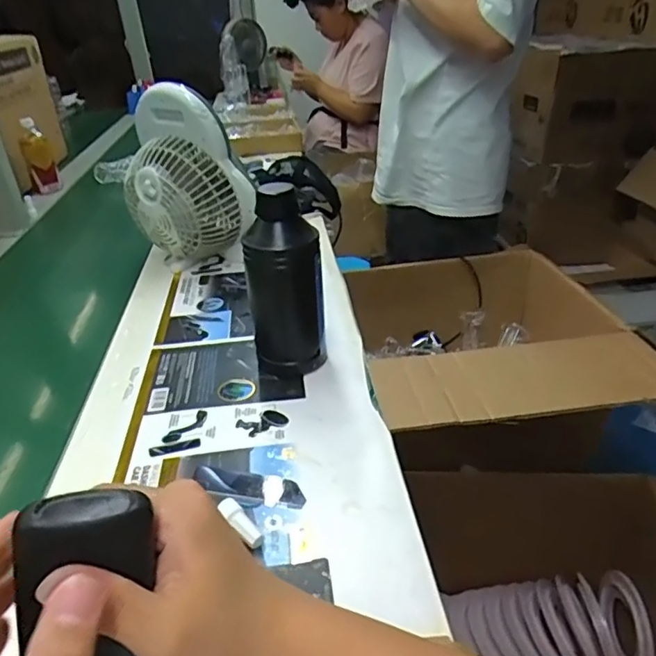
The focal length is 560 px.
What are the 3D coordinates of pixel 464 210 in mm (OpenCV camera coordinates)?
(302, -261, 1231)

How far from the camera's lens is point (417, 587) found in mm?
431

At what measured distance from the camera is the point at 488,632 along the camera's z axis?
1.03 metres

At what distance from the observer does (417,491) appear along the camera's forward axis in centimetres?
107.4

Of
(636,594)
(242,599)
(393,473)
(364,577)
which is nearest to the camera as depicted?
(242,599)

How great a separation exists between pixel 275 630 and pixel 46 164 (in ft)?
4.80

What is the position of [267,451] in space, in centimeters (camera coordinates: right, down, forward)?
(-6.1, 12.4, 55.7)

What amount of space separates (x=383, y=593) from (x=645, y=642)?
2.882ft

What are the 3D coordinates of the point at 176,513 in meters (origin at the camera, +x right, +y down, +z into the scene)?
(-0.074, 0.090, 0.271)

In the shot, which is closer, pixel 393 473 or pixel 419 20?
pixel 393 473

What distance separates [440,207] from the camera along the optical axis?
48.93 inches

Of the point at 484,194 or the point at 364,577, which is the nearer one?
the point at 364,577

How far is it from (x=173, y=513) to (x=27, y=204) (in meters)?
1.22

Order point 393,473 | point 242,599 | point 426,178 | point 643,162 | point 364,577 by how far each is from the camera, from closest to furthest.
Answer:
point 242,599 < point 364,577 < point 393,473 < point 426,178 < point 643,162

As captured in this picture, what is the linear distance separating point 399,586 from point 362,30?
2.15 metres

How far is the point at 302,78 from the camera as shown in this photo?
2.22 meters

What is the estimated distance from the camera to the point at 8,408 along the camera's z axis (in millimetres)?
1271

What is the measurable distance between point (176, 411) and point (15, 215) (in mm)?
855

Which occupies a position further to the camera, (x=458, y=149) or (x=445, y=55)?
(x=458, y=149)

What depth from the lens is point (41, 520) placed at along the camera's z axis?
22.9cm

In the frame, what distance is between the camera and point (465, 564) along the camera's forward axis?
1.14 m

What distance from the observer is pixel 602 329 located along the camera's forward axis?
1.22 metres

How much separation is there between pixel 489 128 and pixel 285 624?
1082 millimetres
